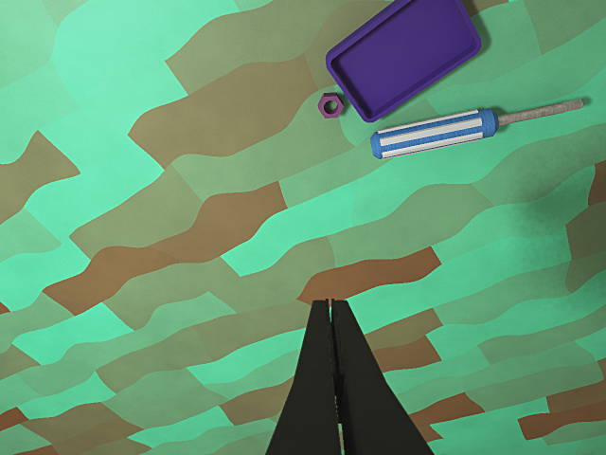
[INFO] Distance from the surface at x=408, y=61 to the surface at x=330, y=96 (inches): 1.8
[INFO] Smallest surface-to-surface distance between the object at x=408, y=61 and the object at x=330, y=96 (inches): 0.2
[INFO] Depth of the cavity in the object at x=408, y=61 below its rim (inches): 0.3
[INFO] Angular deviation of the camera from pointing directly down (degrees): 35
